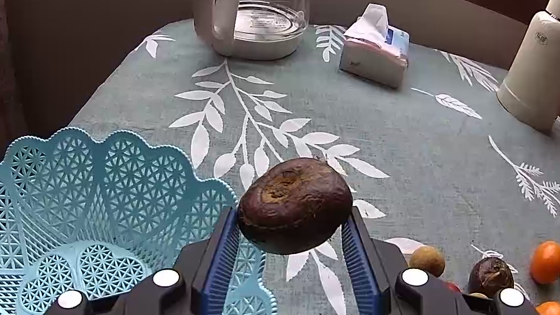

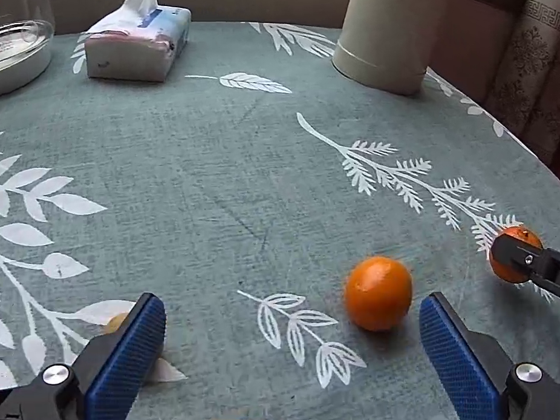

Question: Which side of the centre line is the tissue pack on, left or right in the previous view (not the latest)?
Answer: right

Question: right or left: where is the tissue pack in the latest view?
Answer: left

